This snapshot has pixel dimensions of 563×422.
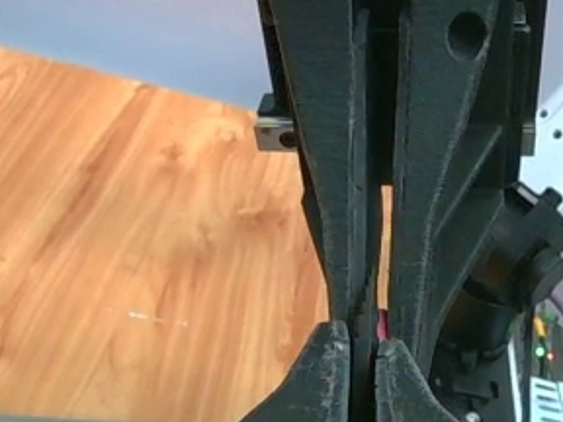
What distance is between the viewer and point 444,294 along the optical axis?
17.7 centimetres

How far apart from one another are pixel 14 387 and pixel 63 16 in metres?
0.440

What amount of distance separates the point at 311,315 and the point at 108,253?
6.15 inches

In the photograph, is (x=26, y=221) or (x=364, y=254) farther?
(x=26, y=221)

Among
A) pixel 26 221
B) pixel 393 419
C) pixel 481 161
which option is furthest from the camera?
pixel 26 221

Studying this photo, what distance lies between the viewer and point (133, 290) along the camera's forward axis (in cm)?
55.3

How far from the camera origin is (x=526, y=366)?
1.807ft

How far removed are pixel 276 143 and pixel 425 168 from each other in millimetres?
75

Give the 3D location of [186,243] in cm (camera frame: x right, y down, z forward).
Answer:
(-7.2, 2.6, 60.0)

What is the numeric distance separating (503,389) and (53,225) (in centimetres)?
35.1

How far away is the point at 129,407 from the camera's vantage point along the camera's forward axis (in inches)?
18.76

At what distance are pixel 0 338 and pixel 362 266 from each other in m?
0.399

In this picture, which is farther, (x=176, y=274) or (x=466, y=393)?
(x=176, y=274)

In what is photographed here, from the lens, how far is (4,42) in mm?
819

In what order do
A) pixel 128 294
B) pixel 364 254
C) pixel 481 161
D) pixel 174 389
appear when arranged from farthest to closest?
1. pixel 128 294
2. pixel 174 389
3. pixel 481 161
4. pixel 364 254

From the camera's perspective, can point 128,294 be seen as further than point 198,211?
No

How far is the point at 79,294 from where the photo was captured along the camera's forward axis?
1.774ft

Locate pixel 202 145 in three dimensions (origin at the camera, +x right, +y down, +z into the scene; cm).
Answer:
(-7.0, -5.8, 70.3)

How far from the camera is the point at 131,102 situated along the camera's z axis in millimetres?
735

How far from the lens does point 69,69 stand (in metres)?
0.758

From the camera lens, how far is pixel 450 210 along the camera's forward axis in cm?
16.6

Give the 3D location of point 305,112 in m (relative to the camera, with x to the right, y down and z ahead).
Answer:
(0.005, -0.021, 0.164)
